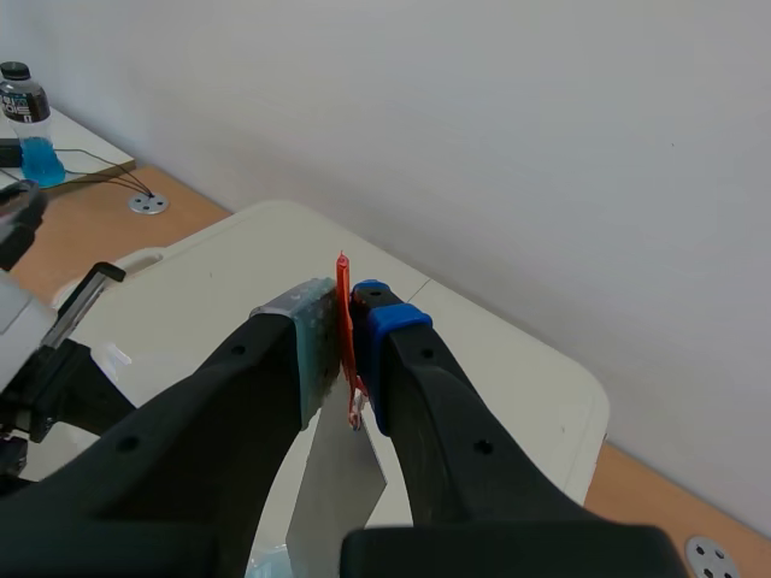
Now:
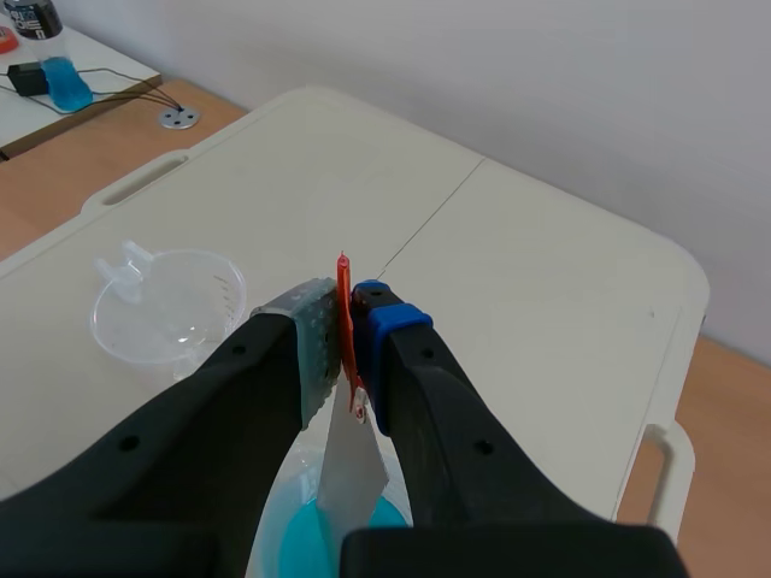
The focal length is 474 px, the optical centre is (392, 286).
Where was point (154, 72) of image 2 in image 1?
[128, 157]
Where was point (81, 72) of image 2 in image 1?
[57, 151]
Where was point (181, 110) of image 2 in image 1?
[151, 196]
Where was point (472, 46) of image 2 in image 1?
[425, 181]
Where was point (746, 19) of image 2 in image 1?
[633, 196]
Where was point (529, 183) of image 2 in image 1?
[466, 304]
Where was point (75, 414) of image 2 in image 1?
hidden
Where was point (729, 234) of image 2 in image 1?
[631, 357]
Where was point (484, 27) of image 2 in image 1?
[436, 168]
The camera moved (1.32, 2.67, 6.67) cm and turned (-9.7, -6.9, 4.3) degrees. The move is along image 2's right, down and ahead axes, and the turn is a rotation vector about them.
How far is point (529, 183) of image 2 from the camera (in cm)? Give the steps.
In image 1: (466, 304)
Lens distortion: small
Without the rotation = (466, 304) rotated by (9.7, 6.9, -4.3) degrees = (525, 215)
Disparity in y = 215 − 183 = 32 px
Pixels from centre = 215 − 286 = -71 px
Depth = (focal length × move down − pixels from centre × move ahead) ÷ disparity = (474 × 2.67 − (-71) × 6.67) ÷ 32 = (1265.58 − (-473.57)) ÷ 32 = 1739.15 ÷ 32 = 54.3 cm
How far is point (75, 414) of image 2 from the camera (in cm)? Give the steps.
In image 1: hidden, so can't triangulate
Depth by eye ≈ 33.7 cm
